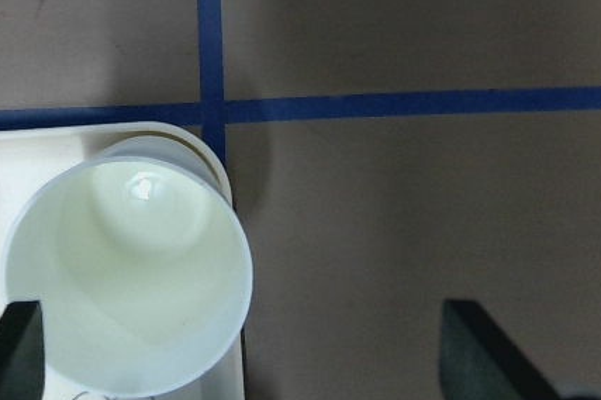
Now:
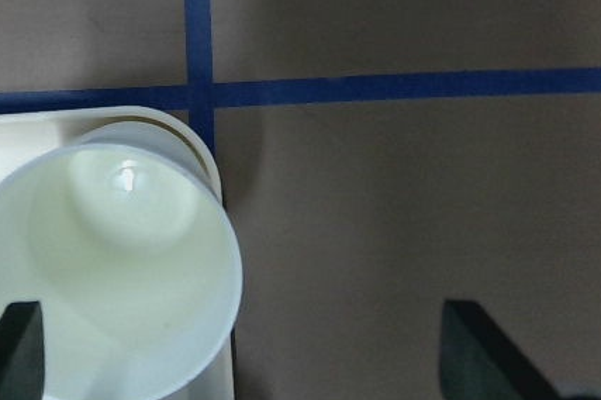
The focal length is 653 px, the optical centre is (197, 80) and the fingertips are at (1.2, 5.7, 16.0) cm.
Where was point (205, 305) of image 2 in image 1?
[218, 305]
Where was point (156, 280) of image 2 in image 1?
[173, 283]
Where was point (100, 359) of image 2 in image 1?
[124, 353]
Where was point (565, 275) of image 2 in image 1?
[557, 280]
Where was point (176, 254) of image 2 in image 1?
[191, 258]
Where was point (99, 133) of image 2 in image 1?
[120, 146]
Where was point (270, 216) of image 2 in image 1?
[278, 224]
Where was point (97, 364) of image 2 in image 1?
[122, 356]
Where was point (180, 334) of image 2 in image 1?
[196, 331]
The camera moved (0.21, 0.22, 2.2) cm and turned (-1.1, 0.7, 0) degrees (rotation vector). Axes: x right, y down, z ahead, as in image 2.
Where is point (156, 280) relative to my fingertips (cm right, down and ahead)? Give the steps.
In image 1: (173, 283)
Lens distortion: small
Without the rotation = (173, 283) rotated by (1.1, -0.7, 0) degrees = (165, 269)
Shift in y = 269 - 280 = -11 px
Pixels from centre = 269 - 80 = 189 px
Depth = (focal length · move down - pixels from centre · move ahead) / shift = (653 · 0.22 - 189 · 2.2) / (-11) = (143.66 - 415.8) / (-11) = -272.14 / (-11) = 24.7 cm
Right of the camera = (x - centre x) · depth / focal length = (156 - 197) · 24.7 / 653 = -1.6 cm
Down from the camera = (y - centre y) · depth / focal length = (280 - 80) · 24.7 / 653 = 7.6 cm
From the fingertips = (right, down, depth) - fingertips = (-1.6, 7.6, 24.7) - (1.2, 5.7, 16.0) = (-2.8, 1.9, 8.7) cm
Between the fingers? no
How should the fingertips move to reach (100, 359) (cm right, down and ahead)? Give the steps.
In image 1: (124, 353)
Lens distortion: small
Without the rotation = (124, 353) rotated by (1.1, -0.7, 0) degrees = (117, 339)
Shift in y = 339 - 359 = -20 px
Pixels from centre = 339 - 80 = 259 px
Depth = (focal length · move down - pixels from centre · move ahead) / shift = (653 · 0.22 - 259 · 2.2) / (-20) = (143.66 - 569.8) / (-20) = -426.14 / (-20) = 21.3 cm
Right of the camera = (x - centre x) · depth / focal length = (100 - 197) · 21.3 / 653 = -3.2 cm
Down from the camera = (y - centre y) · depth / focal length = (359 - 80) · 21.3 / 653 = 9.1 cm
From the fingertips = (right, down, depth) - fingertips = (-3.2, 9.1, 21.3) - (1.2, 5.7, 16.0) = (-4.4, 3.4, 5.3) cm
Between the fingers? no
